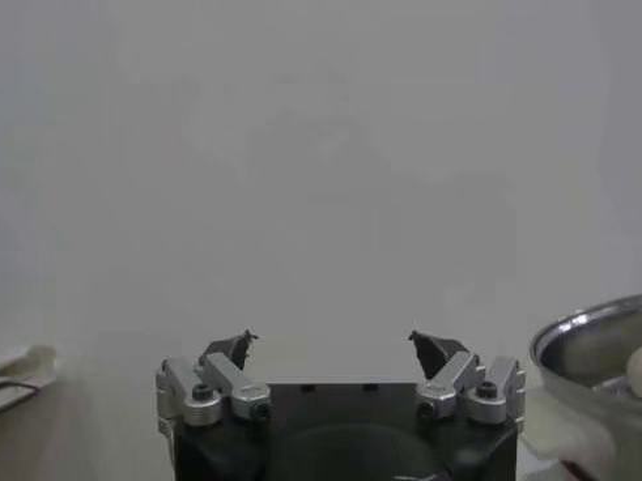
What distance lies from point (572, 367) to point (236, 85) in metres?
0.553

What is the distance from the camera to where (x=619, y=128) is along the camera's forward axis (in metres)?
0.620

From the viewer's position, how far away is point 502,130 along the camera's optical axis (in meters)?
0.625

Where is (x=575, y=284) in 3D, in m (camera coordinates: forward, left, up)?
(0.631, -0.370, -0.064)

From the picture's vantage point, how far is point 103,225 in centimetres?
65.1

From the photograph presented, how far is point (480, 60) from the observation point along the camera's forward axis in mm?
623

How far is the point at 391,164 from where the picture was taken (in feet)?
2.075

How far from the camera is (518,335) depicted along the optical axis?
2.090 ft

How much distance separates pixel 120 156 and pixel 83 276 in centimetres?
19.5

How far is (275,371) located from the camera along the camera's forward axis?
0.649 m

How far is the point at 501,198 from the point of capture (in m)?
0.629

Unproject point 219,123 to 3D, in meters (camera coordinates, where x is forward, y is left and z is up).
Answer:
(0.641, 0.153, 0.175)

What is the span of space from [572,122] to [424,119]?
21.0cm

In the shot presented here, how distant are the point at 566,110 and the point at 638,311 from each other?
13.03 inches

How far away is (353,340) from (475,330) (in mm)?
180

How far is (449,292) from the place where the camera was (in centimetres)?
63.7

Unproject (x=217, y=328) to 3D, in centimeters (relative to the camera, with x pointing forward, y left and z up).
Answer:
(64.9, 15.7, -13.4)

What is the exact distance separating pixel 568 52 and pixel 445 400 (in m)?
0.642
